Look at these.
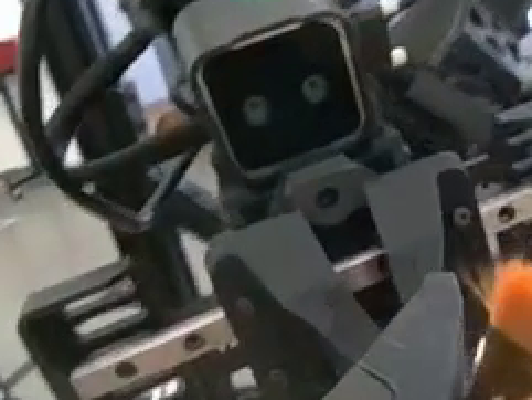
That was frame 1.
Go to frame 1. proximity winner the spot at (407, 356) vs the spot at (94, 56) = spot at (407, 356)
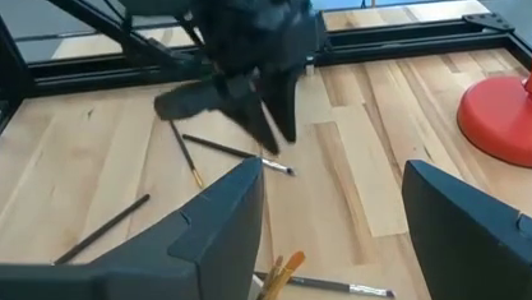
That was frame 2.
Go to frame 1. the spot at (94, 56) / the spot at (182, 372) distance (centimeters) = 29.0
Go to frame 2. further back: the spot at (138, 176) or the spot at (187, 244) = spot at (138, 176)
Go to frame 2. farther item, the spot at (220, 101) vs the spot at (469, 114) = spot at (469, 114)
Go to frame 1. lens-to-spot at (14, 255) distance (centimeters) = 415.5
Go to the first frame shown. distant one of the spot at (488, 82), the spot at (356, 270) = spot at (488, 82)
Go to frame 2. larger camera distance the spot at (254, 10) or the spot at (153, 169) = spot at (153, 169)
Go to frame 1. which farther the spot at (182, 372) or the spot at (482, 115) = spot at (482, 115)
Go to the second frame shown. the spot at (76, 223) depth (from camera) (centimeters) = 43.0
